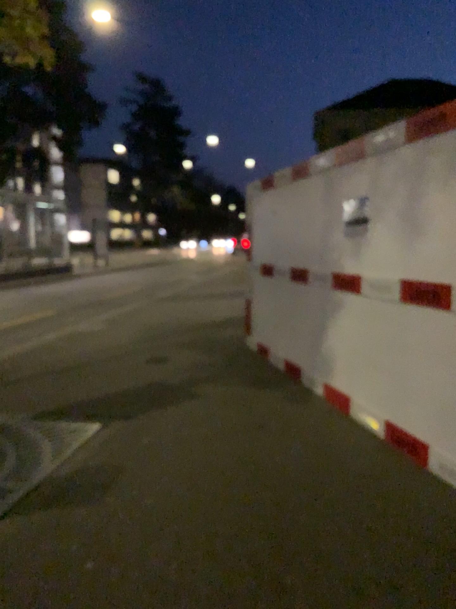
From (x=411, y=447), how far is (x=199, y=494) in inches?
54.1

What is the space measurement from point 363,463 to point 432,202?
162cm

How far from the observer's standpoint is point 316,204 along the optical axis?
459cm

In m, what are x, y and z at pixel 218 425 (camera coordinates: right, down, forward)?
(-0.06, 0.96, 3.89)

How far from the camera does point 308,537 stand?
94.1 inches

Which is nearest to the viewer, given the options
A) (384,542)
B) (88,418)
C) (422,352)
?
(384,542)

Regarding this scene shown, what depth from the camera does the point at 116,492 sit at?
9.41 feet

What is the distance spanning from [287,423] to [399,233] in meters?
1.62

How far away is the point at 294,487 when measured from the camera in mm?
2883

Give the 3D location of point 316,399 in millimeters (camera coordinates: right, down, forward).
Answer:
(784, 897, 4562)

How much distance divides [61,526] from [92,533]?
18 cm

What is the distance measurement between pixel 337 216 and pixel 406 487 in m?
2.18

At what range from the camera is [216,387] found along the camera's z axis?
193 inches

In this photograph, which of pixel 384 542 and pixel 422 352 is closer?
pixel 384 542

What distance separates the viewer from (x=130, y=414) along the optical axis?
418 centimetres

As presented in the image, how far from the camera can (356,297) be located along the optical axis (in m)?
3.94

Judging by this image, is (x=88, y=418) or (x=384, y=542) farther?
(x=88, y=418)

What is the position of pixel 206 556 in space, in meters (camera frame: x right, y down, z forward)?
(-0.09, 1.13, 2.27)

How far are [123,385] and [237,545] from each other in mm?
2839

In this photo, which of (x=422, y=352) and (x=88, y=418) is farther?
(x=88, y=418)

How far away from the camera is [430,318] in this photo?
311 cm

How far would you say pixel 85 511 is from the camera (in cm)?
267

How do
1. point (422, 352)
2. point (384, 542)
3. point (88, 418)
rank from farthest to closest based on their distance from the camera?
point (88, 418) > point (422, 352) > point (384, 542)
